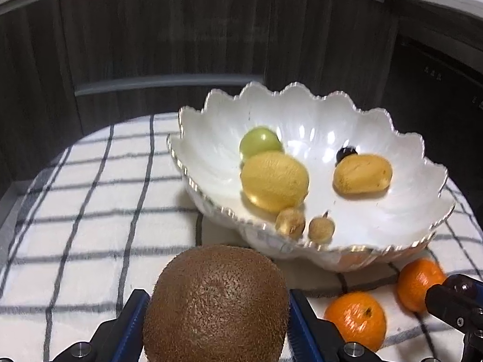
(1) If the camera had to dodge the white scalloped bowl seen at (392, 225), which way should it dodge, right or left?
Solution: left
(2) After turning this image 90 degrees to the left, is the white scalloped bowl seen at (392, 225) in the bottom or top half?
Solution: top
